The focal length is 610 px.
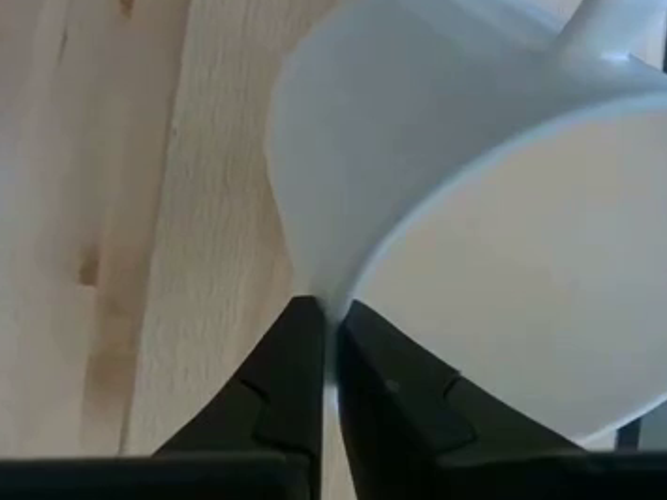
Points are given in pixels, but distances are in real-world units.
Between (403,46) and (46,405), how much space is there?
27.5 centimetres

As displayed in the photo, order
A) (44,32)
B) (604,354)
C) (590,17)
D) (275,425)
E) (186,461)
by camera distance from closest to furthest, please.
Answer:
(186,461)
(275,425)
(590,17)
(604,354)
(44,32)

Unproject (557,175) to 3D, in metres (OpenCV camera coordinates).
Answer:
(0.050, -0.017, 0.140)

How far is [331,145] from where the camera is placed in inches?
4.61

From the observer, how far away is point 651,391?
13.9 centimetres

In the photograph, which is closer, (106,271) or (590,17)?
(590,17)

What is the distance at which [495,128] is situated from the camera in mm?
92

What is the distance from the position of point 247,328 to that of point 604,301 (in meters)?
0.104

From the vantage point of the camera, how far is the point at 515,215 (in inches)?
5.73

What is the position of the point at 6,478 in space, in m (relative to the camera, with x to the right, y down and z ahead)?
(-0.018, 0.013, 0.033)

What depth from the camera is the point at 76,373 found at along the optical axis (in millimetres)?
311

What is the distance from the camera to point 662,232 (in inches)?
5.37

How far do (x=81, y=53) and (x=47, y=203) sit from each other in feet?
0.262

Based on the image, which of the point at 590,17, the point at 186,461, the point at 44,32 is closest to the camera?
the point at 186,461

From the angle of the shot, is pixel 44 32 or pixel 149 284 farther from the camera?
pixel 44 32

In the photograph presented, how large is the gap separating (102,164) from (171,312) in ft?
0.515

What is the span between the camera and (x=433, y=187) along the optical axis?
0.301 ft

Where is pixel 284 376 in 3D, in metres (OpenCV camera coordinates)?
(-0.006, 0.015, 0.074)

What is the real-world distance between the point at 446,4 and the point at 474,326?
0.072m

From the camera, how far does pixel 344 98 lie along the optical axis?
0.397 ft

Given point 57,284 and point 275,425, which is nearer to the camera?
point 275,425

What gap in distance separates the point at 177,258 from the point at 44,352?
163mm

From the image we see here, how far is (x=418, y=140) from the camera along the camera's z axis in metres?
0.100
